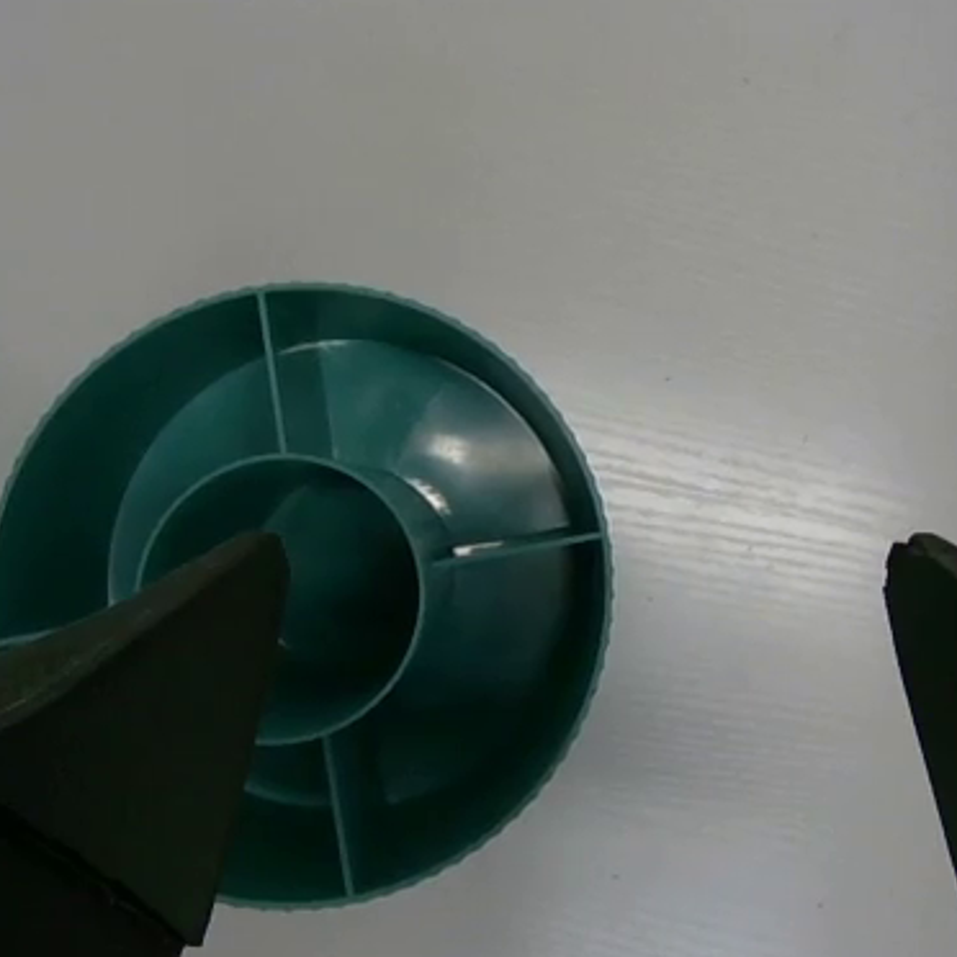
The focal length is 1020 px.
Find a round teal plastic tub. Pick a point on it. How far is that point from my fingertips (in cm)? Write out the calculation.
Where the fingertips would meet: at (583, 553), depth: about 14.9 cm
Round teal plastic tub: at (340, 420), depth: about 29.6 cm
Forward = object depth - fingertip depth = 29.6 - 14.9 = 14.7 cm
Right of the fingertips: about -7.4 cm
Down from the fingertips: about -1.7 cm
Total distance = sqrt(forward^2 + right^2 + down^2) = sqrt(14.7^2 + (-7.4)^2 + (-1.7)^2) = 16.5 cm
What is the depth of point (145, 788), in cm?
10.3
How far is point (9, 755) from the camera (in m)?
0.080
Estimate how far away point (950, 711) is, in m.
0.124
